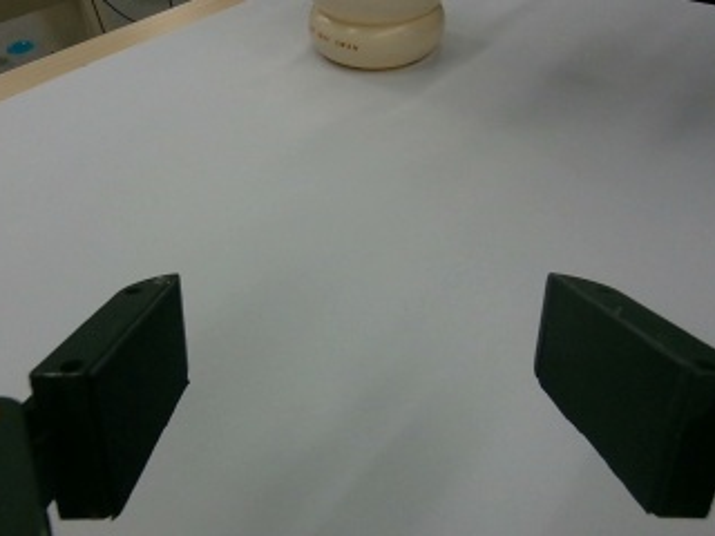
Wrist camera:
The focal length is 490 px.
Depth comparison of pixel (456,83) and pixel (296,403): the farther is pixel (456,83).
Depth comparison of pixel (86,115) and pixel (358,380): the farther is pixel (86,115).
Depth comparison of pixel (92,403) and pixel (52,240): the farther is pixel (52,240).
From the viewpoint of this photo, pixel (372,208) is 10 inches away.
